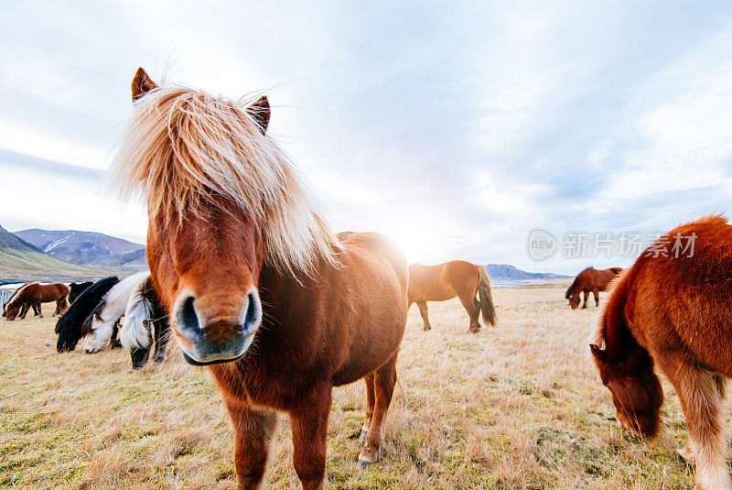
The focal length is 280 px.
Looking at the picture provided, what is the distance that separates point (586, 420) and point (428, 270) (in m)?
7.56

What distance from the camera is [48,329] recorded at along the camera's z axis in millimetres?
10891

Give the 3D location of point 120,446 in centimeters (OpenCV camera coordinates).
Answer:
(-260, 213, 300)

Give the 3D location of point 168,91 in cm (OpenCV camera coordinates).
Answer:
(-103, -81, 149)

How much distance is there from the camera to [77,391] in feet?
14.9

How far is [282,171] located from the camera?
1436 mm

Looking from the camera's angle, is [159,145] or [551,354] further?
[551,354]

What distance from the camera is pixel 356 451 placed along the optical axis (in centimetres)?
296

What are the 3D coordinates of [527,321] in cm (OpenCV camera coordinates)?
(620, 291, 1091)

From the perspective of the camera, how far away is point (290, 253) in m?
1.46

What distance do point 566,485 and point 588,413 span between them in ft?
5.69

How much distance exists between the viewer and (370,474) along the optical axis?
260 centimetres

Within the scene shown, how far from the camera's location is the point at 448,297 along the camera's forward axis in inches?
404

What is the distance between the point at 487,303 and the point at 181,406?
8.10 metres

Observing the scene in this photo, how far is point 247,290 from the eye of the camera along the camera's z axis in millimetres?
1008

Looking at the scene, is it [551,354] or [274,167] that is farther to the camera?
[551,354]

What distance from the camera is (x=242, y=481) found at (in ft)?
6.21

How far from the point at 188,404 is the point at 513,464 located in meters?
4.17

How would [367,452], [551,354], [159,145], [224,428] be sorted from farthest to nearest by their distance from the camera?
[551,354] → [224,428] → [367,452] → [159,145]

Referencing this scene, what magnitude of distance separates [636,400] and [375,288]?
121 inches

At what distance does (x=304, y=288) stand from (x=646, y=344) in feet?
10.9

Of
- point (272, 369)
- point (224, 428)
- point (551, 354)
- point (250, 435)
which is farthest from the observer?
point (551, 354)

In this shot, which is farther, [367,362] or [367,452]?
[367,452]
